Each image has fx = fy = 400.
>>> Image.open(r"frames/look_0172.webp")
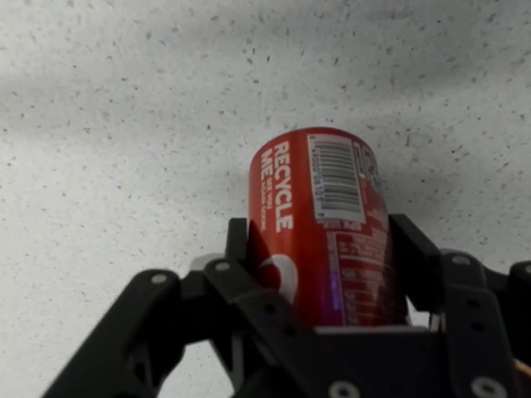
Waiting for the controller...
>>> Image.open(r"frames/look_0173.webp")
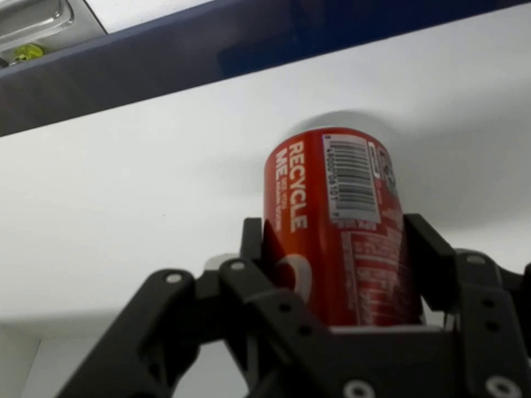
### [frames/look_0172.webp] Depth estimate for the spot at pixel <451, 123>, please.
about 20 centimeters

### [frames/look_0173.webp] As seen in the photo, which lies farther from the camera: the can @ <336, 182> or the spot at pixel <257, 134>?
the spot at pixel <257, 134>

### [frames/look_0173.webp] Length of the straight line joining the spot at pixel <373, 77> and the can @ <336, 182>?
about 5 centimeters

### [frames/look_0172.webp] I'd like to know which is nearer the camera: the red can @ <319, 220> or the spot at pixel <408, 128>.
the red can @ <319, 220>

